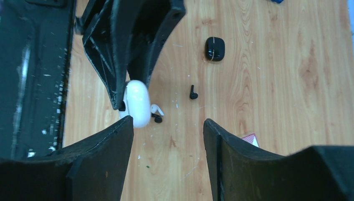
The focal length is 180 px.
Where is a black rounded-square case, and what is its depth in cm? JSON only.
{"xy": [215, 48], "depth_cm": 38.2}
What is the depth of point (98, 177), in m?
0.081
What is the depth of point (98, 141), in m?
0.093
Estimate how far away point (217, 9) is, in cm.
42.4
